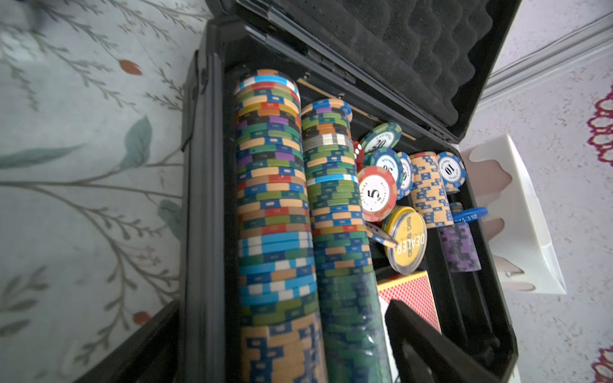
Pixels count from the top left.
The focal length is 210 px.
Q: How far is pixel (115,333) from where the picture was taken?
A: Around 8.4 centimeters.
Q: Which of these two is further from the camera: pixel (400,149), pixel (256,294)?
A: Pixel (400,149).
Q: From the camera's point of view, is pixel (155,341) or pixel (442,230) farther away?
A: Pixel (442,230).
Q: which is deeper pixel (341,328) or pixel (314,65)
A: Pixel (314,65).
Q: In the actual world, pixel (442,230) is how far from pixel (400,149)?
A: Around 9.0 centimeters.
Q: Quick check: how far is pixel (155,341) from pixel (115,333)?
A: Around 3.1 centimeters.
